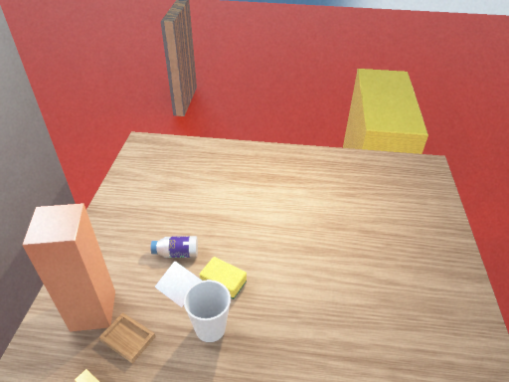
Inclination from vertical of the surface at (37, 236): 90 deg
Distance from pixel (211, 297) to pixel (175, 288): 11 centimetres
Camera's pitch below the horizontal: 42 deg
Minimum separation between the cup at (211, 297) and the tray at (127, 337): 7 centimetres
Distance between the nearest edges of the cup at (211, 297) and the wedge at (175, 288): 5 centimetres
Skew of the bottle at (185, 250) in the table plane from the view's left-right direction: 2 deg
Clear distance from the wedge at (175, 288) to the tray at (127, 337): 8 centimetres
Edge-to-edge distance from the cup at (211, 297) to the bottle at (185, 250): 14 centimetres
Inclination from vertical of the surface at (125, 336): 90 deg
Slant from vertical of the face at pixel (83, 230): 1 deg
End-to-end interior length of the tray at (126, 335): 7 centimetres
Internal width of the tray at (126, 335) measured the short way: 5 centimetres
